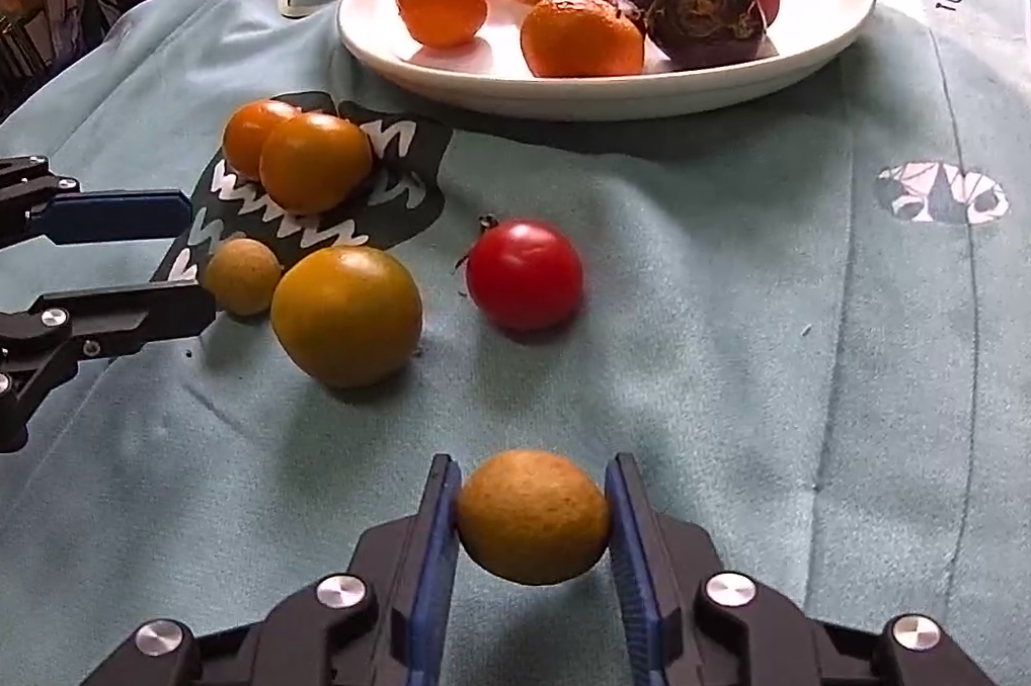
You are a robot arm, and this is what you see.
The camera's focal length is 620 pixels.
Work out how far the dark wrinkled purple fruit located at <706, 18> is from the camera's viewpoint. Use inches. From the lens, the dark wrinkled purple fruit located at <706, 18> is about 8in away.
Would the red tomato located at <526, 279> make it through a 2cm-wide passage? No.
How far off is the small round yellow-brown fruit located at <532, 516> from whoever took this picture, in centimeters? The small round yellow-brown fruit located at <532, 516> has a depth from the camera of 10cm.
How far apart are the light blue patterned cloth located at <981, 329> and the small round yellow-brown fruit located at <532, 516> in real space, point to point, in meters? The distance separating the light blue patterned cloth located at <981, 329> and the small round yellow-brown fruit located at <532, 516> is roughly 0.13m.
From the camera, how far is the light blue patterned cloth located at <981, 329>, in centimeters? The range from the camera to the light blue patterned cloth located at <981, 329> is 14cm.
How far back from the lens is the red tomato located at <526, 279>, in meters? Measured from the camera, the red tomato located at <526, 279> is 0.16m away.
